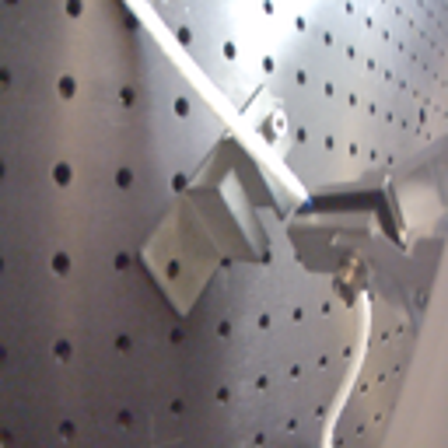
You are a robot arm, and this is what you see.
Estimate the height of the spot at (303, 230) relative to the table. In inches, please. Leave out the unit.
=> 1.9
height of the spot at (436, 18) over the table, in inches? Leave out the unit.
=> 0.0
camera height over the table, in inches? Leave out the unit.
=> 5.3
